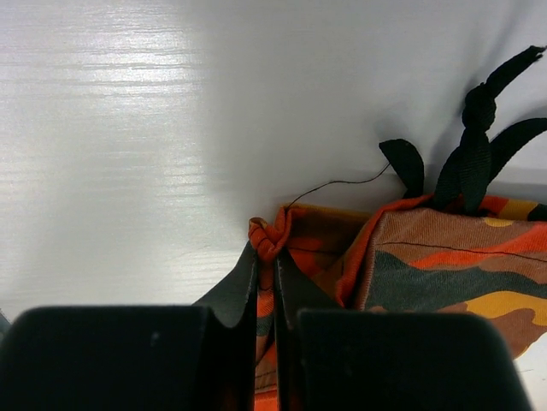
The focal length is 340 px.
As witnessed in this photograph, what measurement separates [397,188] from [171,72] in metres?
0.093

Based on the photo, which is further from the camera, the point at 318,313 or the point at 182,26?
the point at 182,26

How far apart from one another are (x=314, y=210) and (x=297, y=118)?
1.49 inches

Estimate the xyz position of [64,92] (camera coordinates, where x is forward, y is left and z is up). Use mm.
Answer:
(106, 66, 37)

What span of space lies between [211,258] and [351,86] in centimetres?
9.5

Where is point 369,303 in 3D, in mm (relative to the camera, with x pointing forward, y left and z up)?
(155, -46, -44)

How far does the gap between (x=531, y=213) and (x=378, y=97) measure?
3.06 inches

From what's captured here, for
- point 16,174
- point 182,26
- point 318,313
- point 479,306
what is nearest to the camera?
point 318,313

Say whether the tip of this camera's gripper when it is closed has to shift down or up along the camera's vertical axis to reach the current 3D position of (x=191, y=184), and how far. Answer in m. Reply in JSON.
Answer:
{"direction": "up", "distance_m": 0.028}

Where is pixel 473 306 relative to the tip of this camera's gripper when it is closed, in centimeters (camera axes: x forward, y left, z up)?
(1.4, -10.4, -3.0)

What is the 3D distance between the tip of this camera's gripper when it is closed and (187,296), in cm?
5.4

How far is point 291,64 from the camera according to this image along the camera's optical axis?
0.103 metres

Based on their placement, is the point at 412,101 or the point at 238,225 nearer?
the point at 412,101

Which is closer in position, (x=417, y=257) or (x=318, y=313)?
(x=318, y=313)

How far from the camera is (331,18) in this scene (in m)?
0.096

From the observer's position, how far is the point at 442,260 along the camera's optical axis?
0.138 metres

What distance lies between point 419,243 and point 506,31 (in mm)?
75

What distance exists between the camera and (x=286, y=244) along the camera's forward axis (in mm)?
141

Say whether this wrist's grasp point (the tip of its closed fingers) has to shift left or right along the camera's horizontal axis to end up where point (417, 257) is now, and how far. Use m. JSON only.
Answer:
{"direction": "right", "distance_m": 0.063}

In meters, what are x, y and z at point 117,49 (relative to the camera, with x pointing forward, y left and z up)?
(0.099, 0.046, 0.048)

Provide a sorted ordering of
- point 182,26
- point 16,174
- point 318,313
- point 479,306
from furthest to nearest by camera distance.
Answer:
point 479,306, point 16,174, point 182,26, point 318,313

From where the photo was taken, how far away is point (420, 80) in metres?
0.107

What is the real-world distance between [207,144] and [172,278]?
7.7 cm

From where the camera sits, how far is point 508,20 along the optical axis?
9.6cm

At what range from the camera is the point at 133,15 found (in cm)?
9.4

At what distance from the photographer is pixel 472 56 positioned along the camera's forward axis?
0.335ft

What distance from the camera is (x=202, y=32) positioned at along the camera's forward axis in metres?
0.097
